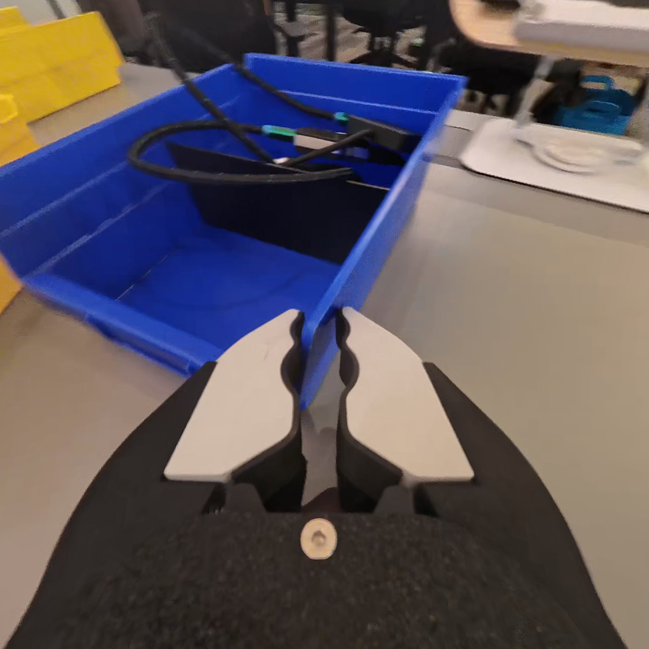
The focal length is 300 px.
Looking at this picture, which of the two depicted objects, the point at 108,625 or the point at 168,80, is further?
the point at 168,80

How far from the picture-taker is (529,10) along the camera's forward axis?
0.238m

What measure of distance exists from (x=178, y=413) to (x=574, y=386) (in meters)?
0.235

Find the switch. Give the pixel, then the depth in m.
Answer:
(381, 130), 0.247 m

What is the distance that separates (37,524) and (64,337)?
12.9cm

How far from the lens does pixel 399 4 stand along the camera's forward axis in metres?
1.840

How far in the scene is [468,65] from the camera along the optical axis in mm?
1149

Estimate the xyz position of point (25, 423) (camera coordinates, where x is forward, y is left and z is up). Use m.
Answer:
(0.184, 0.190, -0.063)

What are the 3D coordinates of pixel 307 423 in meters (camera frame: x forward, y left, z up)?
(0.181, 0.011, -0.062)

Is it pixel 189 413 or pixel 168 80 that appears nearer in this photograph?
pixel 189 413

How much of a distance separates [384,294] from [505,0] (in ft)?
0.834

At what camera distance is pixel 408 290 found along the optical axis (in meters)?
0.248

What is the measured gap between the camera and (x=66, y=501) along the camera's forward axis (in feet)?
0.515

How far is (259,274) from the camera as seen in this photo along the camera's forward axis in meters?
0.258

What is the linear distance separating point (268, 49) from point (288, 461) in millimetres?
1724

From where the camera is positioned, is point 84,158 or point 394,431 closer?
point 394,431

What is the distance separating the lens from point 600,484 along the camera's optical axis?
158 millimetres

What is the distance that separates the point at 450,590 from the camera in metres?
0.042
